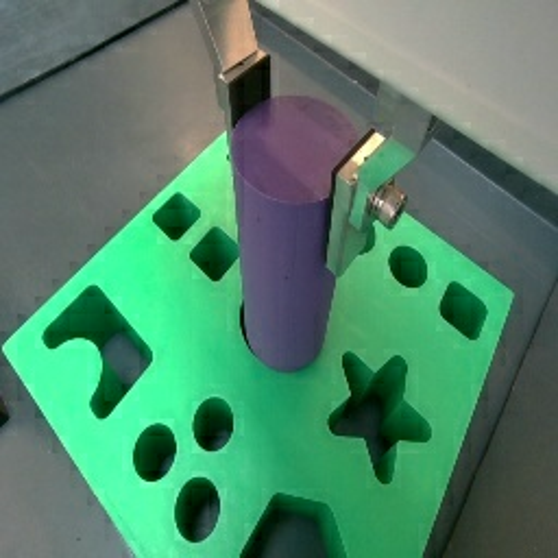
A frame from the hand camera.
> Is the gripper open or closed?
The gripper's jaws are apart, with a purple cylinder between them.
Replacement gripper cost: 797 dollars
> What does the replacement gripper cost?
797 dollars
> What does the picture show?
A gripper holds a purple cylinder at a hole in a green board with cutouts of various shapes.
> Taking 20cm as the threshold, is the cylinder at (280, 240) beyond it from the camera? Reply YES or NO.
NO
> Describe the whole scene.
A green board with star, oval, rounded-square and other cutouts lies on a grey surface. Two metal gripper fingers are on either side of a tall purple cylinder, whose lower end is at a hole near the middle of the board.
